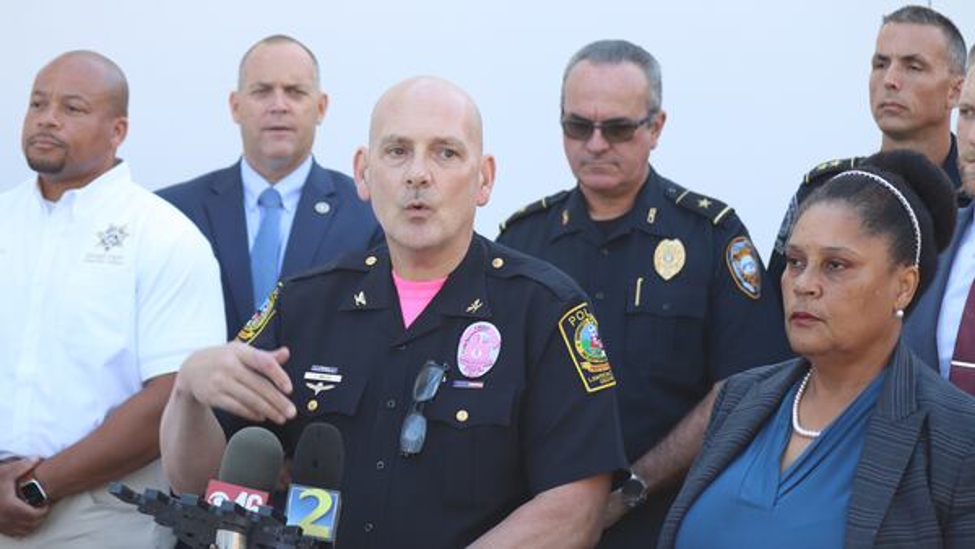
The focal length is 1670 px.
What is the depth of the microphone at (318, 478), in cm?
311.8
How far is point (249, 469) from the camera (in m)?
3.037
